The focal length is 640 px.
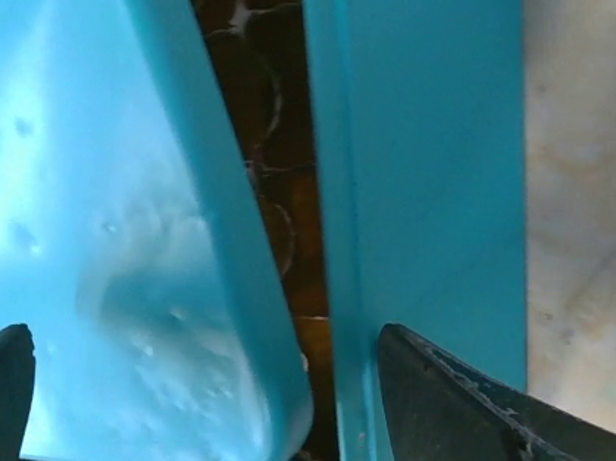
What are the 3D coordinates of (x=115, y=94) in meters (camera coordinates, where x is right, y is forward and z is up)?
(-0.039, 0.126, 0.028)

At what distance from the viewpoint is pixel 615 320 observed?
0.16 metres

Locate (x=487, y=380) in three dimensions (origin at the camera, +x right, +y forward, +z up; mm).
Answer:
(30, 111, -26)

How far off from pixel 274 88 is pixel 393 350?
0.235 feet

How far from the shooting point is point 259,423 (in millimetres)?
130

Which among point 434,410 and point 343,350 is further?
point 343,350

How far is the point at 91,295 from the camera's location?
147 millimetres

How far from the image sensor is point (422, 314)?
0.519 ft

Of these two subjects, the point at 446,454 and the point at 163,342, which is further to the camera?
the point at 163,342

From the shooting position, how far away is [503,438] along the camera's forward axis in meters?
0.09

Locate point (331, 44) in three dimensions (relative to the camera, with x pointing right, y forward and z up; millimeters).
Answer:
(4, 134, 38)

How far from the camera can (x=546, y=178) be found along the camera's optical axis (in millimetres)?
167

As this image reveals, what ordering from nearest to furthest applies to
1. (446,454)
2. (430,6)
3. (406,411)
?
1. (446,454)
2. (406,411)
3. (430,6)

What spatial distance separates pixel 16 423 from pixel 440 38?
125mm

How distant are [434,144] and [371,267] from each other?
0.03 metres

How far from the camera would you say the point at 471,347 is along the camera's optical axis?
0.17 m

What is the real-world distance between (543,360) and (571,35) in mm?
82

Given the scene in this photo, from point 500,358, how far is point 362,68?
0.09 m

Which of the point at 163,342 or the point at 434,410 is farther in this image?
the point at 163,342

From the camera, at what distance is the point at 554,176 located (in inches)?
6.50

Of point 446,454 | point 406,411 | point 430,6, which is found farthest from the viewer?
point 430,6

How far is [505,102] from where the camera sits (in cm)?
16.6

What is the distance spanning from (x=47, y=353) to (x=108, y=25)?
9.2 cm
